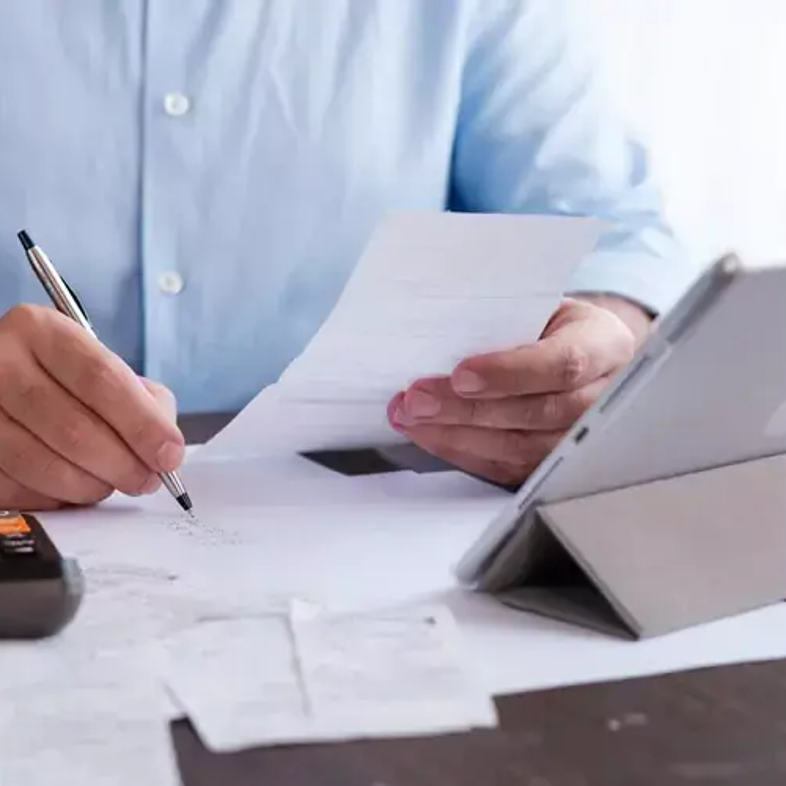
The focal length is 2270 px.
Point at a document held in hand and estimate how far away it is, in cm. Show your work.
Location: (412, 324)
Edges: (208, 453), (579, 217)
Size in pixels = sqrt((579 - 208)^2 + (453 - 217)^2) = 440 px
Physical size ≈ 18.4 cm
Distance = focal length * physical size / size in pixels = 2270 * 18.4 / 440 = 94.9 cm
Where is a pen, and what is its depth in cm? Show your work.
Location: (80, 318)
Edges: (24, 230), (190, 513)
Size in pixels = sqrt((190 - 24)^2 + (513 - 230)^2) = 328 px
Physical size ≈ 14.4 cm
Distance = focal length * physical size / size in pixels = 2270 * 14.4 / 328 = 99.7 cm
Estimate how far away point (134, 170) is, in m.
1.216
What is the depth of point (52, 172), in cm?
120.0
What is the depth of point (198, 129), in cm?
122.7
